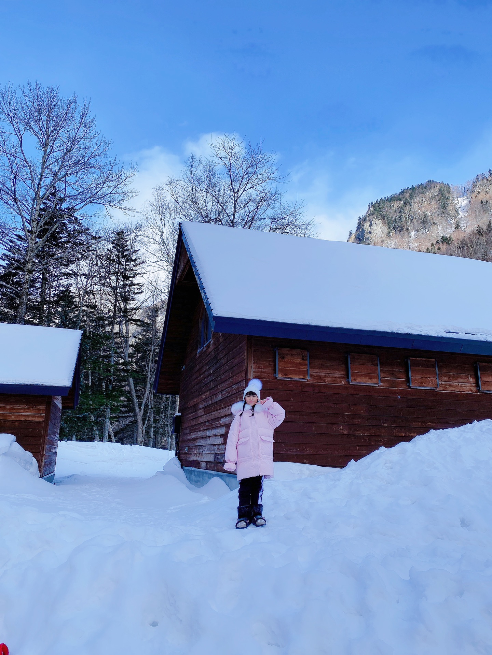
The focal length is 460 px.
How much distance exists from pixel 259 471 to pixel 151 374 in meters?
25.5

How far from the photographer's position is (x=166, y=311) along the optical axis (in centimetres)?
1321

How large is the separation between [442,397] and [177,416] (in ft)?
27.2

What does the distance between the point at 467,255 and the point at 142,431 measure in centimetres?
4187

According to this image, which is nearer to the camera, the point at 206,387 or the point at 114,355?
the point at 206,387

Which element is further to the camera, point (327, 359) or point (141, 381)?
point (141, 381)

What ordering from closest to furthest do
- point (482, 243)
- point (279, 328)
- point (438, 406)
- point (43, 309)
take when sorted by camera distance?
point (279, 328) → point (438, 406) → point (43, 309) → point (482, 243)

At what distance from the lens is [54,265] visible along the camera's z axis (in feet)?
68.1

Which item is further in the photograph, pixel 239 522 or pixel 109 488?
pixel 109 488

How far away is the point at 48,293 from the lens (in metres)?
23.9

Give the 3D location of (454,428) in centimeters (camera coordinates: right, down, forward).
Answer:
(302, 147, 666)

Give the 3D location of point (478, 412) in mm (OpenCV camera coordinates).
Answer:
(4483, 1648, 8883)

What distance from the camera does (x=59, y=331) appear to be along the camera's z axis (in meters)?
13.8

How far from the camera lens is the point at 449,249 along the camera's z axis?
179 ft

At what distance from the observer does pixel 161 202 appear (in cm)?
2450

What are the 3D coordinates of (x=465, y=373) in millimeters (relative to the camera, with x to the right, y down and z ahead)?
(4296, 891, 9016)

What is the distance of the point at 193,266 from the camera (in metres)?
9.17

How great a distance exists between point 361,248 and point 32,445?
9607 millimetres

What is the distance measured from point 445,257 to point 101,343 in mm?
20613

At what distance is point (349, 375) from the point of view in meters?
8.27

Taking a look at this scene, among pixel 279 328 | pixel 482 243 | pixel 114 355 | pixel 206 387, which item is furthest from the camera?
pixel 482 243

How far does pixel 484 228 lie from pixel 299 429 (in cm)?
6111

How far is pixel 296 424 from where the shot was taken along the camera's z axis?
7.79 meters
